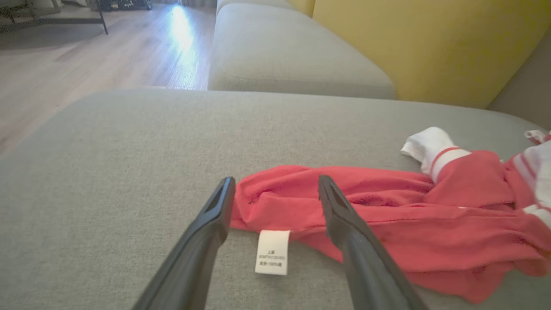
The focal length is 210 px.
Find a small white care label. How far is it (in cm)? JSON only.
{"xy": [272, 258], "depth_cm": 15.4}
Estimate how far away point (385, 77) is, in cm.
66.6
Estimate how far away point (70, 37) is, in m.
1.50
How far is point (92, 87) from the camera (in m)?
1.02
